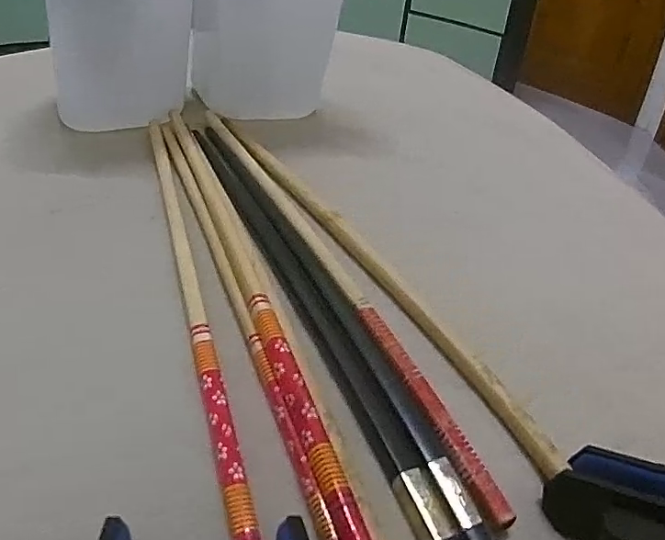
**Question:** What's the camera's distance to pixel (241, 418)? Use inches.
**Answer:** Maybe 5.4 in.

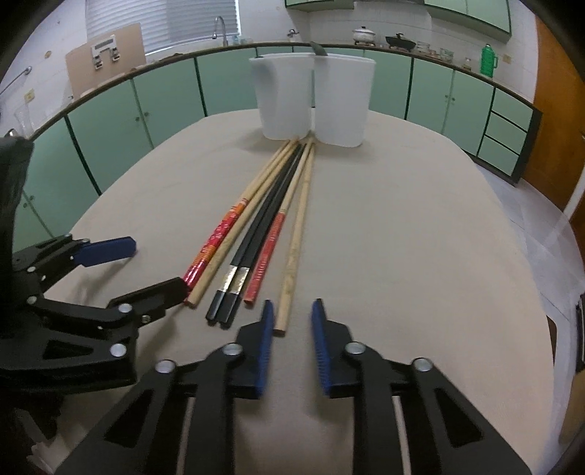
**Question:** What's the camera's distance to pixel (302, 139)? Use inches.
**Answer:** Maybe 10.9 in.

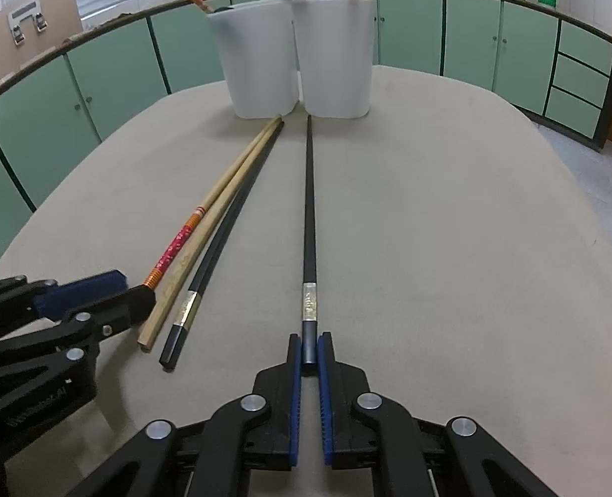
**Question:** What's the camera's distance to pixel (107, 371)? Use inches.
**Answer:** Maybe 4.6 in.

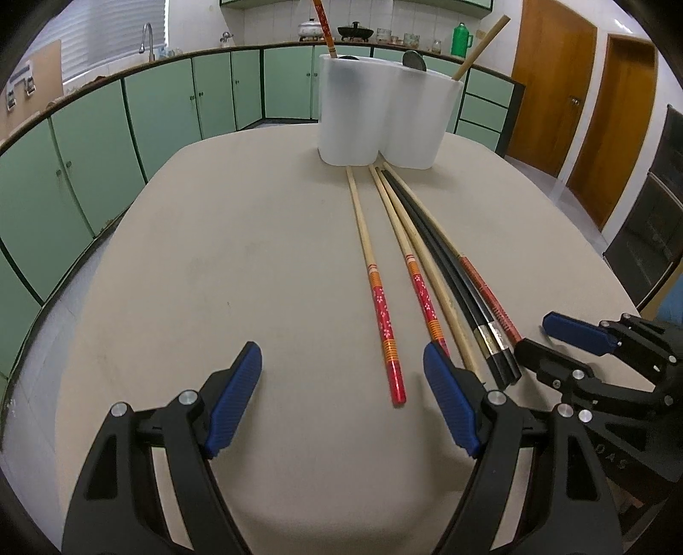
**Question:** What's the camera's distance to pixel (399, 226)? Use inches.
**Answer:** Maybe 7.6 in.

